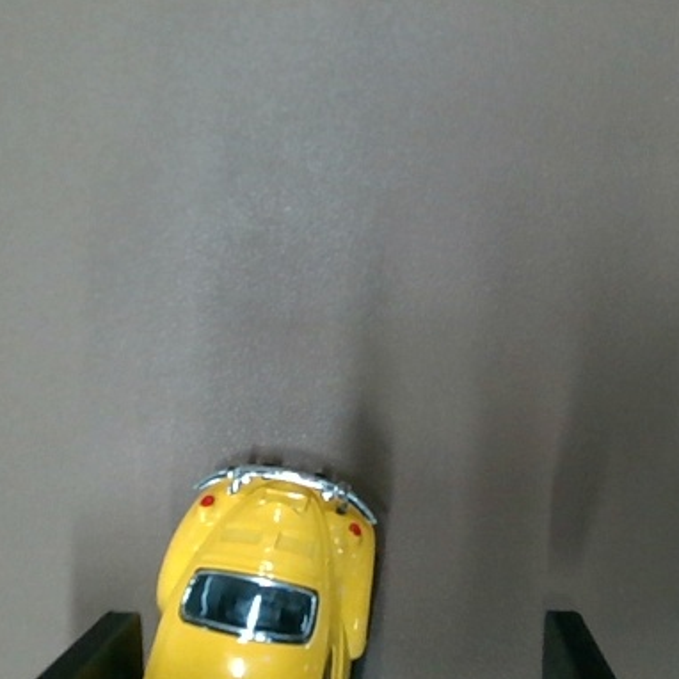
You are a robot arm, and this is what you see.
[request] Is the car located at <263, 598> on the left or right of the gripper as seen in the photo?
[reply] Left.
